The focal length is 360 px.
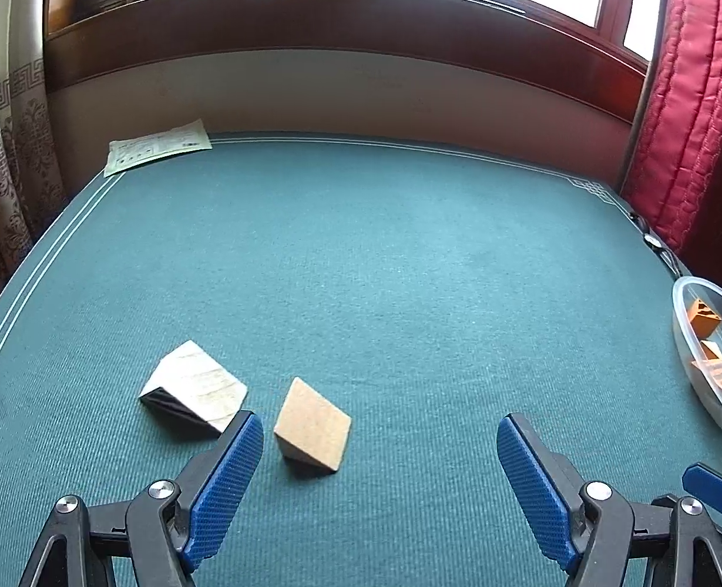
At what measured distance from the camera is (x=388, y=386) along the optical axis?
193 millimetres

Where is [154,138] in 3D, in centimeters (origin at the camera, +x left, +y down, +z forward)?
(28.8, -22.0, 41.3)

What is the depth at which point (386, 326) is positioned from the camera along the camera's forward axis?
0.23 metres

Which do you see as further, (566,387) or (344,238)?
(344,238)

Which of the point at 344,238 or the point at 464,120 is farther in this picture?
the point at 464,120

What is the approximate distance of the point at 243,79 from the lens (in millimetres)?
440

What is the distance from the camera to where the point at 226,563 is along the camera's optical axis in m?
0.12

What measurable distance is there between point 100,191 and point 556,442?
1.578ft

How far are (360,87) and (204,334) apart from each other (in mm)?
424

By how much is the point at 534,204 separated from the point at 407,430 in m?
0.33

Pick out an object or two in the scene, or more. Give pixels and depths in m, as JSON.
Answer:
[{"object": "paper sheet", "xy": [160, 146], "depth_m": 0.396}, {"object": "tan wooden wedge", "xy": [312, 426], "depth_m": 0.155}, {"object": "white wedge", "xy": [195, 389], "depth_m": 0.157}, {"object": "green felt table", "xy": [406, 272], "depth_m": 0.266}]

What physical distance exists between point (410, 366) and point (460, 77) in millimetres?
462

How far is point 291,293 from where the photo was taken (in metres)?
0.24

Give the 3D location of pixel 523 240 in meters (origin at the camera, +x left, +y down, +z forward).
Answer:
(-0.156, -0.053, 0.321)

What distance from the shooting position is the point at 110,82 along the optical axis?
1.314ft

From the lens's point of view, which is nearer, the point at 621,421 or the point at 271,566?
the point at 271,566

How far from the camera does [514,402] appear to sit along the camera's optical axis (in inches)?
7.53

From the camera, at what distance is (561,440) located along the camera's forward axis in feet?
0.57
